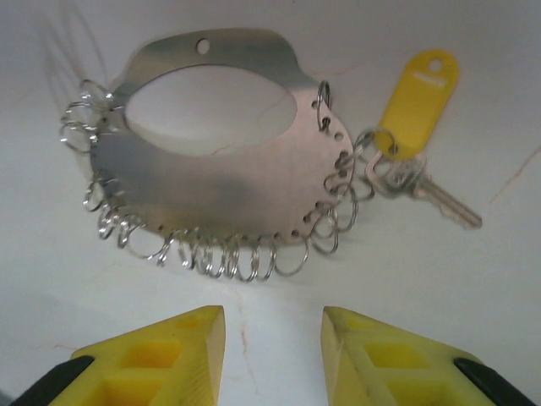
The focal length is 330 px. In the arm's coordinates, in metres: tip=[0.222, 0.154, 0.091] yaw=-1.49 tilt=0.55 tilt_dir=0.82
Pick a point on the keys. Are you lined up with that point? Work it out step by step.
Keys: at (420, 89)
Spot straight below the gripper: (333, 259)
Offset right in the image ~ 0.038 m
Offset up in the image ~ 0.080 m
Image right, in the arm's axes = (cos(yaw), sin(yaw)) = (cos(-1.49), sin(-1.49)) = (0.081, -0.997)
Image up, in the arm's axes = (-sin(yaw), cos(yaw)) = (0.997, 0.081)
Move = offset right * image right + offset up * image up = 0.038 * (0.081, -0.997) + 0.080 * (0.997, 0.081) = (0.083, -0.031) m
New position = tip + move = (0.222, 0.154) + (0.083, -0.031) = (0.305, 0.123) m
Length of the move = sqrt(0.083**2 + (-0.031)**2) = 0.089 m
Lined up (within 0.02 m)? 0.089 >= 0.02, so no
